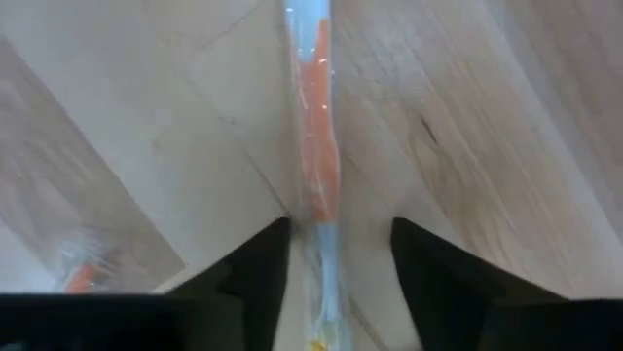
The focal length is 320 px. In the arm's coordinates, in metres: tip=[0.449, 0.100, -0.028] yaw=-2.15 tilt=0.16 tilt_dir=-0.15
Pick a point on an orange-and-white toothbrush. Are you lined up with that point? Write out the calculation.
Orange-and-white toothbrush: pixel (315, 167)
Going straight down, the gripper lands at: (342, 230)
Error right in the picture ≈ -0.007 m
Error up in the picture ≈ 0.028 m
Picture right, in the arm's axes = (cos(yaw), sin(yaw)) = (cos(-2.15), sin(-2.15)) = (-0.547, -0.837)
Picture up, in the arm's axes = (-sin(yaw), cos(yaw)) = (0.837, -0.547)
Move = error right * picture right + error up * picture up = -0.007 * (-0.547, -0.837) + 0.028 * (0.837, -0.547) = (0.027, -0.009) m
New position = tip + move = (0.449, 0.100) + (0.027, -0.009) = (0.476, 0.091) m
Length of the move = sqrt(0.027^2 + (-0.009)^2) = 0.028 m
Lined up (within 0.02 m)? 0.028 >= 0.02, so no
